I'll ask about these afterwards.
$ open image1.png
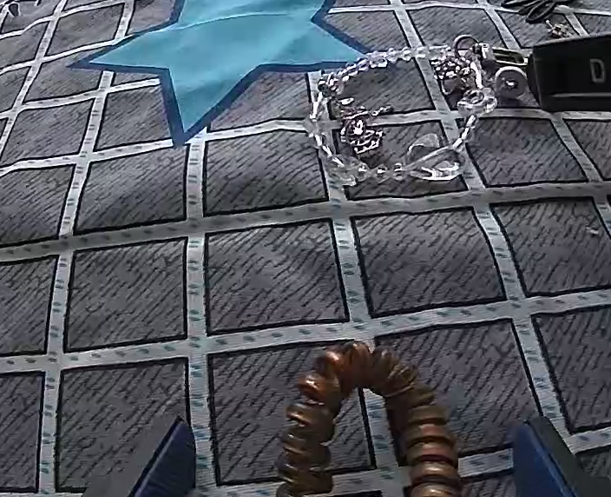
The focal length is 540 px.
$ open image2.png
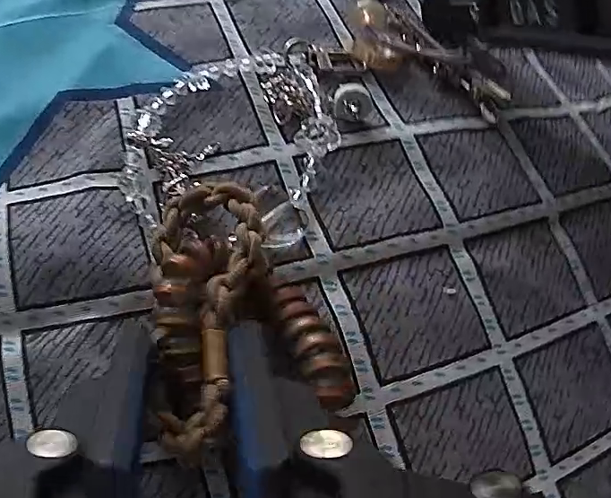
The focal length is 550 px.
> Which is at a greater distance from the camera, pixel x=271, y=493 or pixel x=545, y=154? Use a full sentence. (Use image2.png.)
Ranking pixel x=271, y=493 and pixel x=545, y=154 by depth, the farther comes out as pixel x=545, y=154.
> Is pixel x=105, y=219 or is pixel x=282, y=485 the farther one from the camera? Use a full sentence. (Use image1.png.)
Between pixel x=105, y=219 and pixel x=282, y=485, the one lying at greater depth is pixel x=105, y=219.
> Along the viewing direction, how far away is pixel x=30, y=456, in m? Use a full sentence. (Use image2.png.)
The camera is separated from pixel x=30, y=456 by 0.071 m.
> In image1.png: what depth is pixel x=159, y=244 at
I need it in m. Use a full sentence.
In camera coordinates, pixel x=159, y=244 has a depth of 0.155 m.
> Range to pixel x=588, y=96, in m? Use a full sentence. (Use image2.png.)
From the lens, pixel x=588, y=96 is about 0.215 m away.
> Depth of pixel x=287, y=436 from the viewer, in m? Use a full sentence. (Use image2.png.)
Pixel x=287, y=436 appears at a camera distance of 0.084 m.
